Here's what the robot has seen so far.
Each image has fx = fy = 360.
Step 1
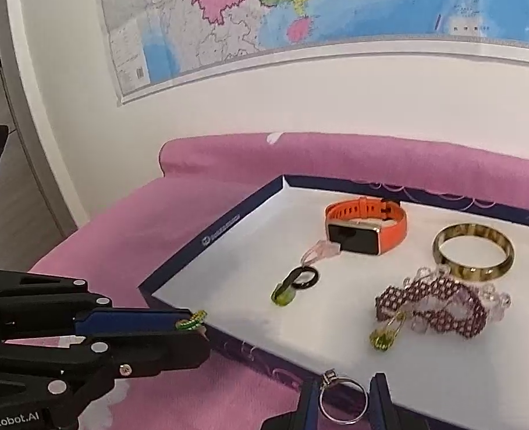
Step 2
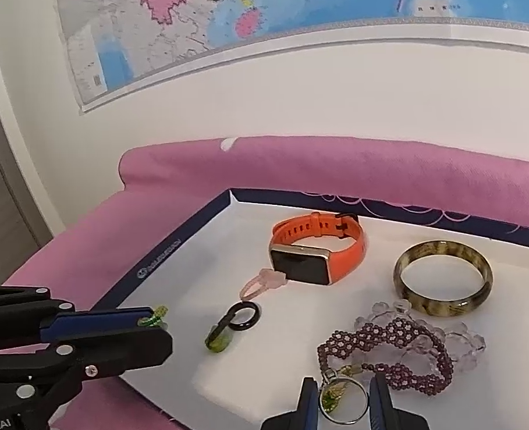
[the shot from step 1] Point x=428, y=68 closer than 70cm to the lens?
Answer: yes
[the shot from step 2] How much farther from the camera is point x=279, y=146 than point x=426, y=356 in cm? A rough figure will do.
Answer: Point x=279, y=146 is more remote from the camera than point x=426, y=356 by 24cm.
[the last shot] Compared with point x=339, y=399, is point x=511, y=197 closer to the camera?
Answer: no
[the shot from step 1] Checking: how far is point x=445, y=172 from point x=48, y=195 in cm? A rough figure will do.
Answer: Taking depth into account, point x=445, y=172 and point x=48, y=195 are 145cm apart.
